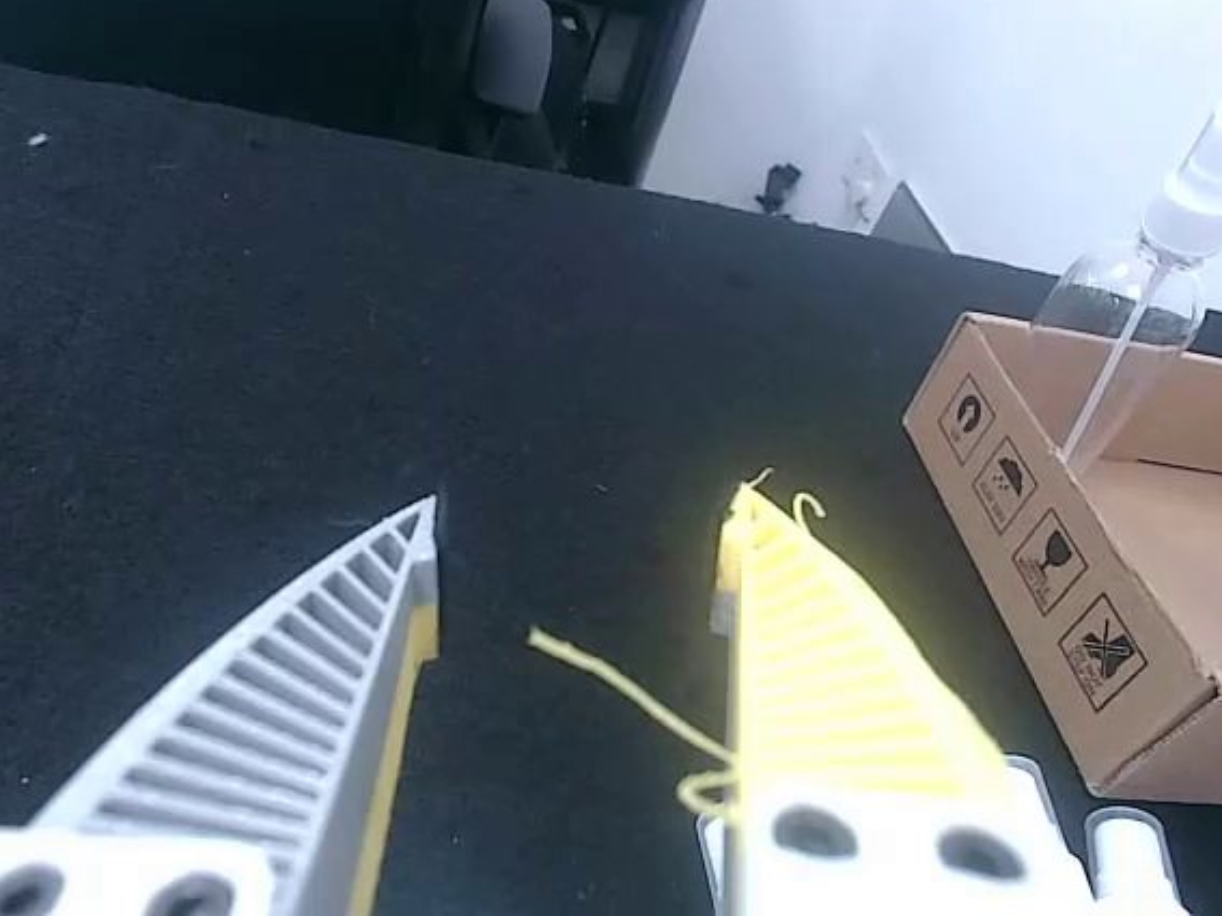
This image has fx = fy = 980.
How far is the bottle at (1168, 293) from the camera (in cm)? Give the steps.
True size ≈ 3.4 cm
Edge pixels: (1111, 246), (1201, 319)
Size in pixels = √((1201 − 1111)² + (319 − 246)²) = 116 px
Depth = focal length × true size / size in pixels = 980 × 3.4 / 116 = 28.7 cm
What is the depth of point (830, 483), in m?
0.329
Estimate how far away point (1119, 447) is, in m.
0.372
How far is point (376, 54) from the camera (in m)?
0.680
